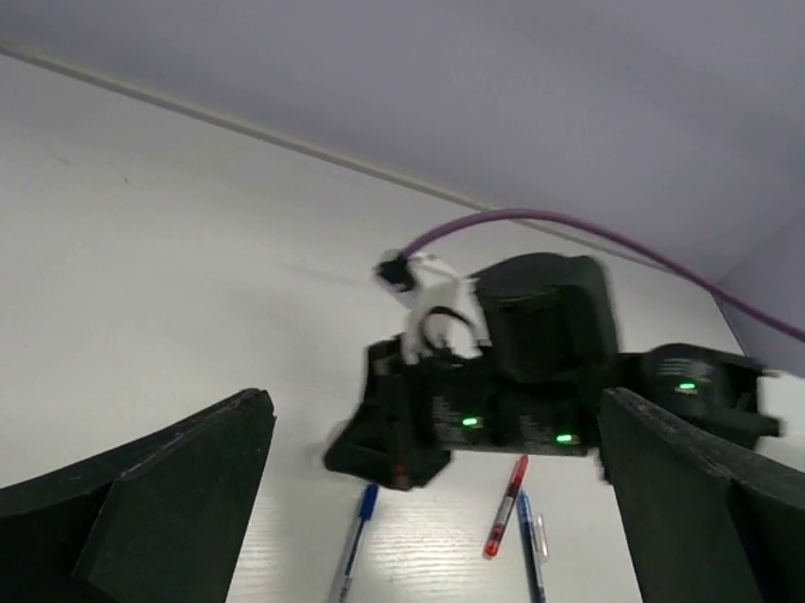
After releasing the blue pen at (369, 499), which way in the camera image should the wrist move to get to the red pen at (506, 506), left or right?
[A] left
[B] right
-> [B] right
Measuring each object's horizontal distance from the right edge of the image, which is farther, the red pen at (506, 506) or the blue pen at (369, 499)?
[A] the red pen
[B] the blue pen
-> [B] the blue pen
